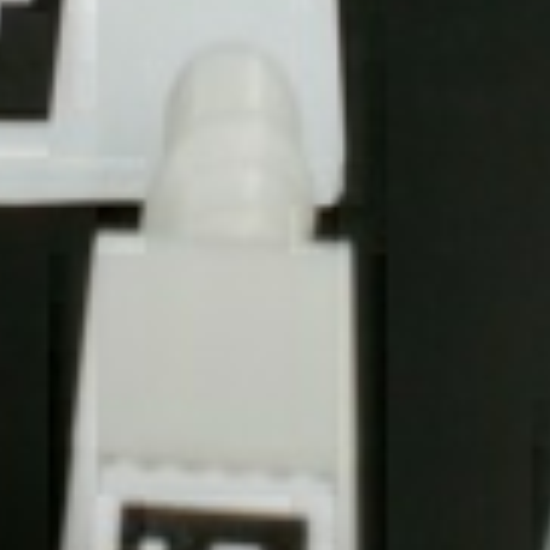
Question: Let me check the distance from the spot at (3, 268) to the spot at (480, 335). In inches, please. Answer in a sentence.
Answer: Measured point to point, the spot at (3, 268) and the spot at (480, 335) are 2.9 inches apart.

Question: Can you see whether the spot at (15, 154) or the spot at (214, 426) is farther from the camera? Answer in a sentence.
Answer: Comparing how far the spot at (15, 154) and the spot at (214, 426) are from the camera, the farther is the spot at (15, 154).

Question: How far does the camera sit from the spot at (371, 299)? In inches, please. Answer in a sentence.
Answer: The estimated depth of the spot at (371, 299) from the camera is 5.8 inches.

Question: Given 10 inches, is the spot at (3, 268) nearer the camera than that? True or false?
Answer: true

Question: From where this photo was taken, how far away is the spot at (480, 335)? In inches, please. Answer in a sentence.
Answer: Seen from the camera, the spot at (480, 335) lies at a depth of 5.7 inches.

